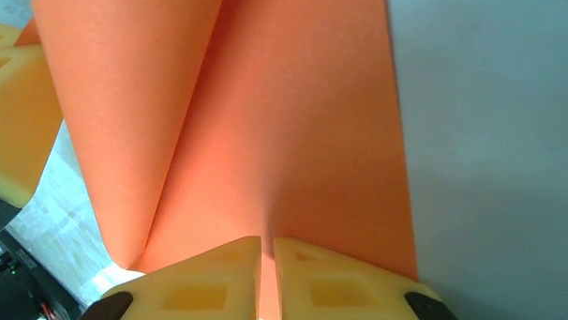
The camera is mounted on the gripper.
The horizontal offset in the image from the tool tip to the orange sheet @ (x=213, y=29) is 1 centimetre left.
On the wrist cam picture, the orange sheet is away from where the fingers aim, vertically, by 6 centimetres up.
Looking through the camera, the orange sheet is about 7 centimetres away.
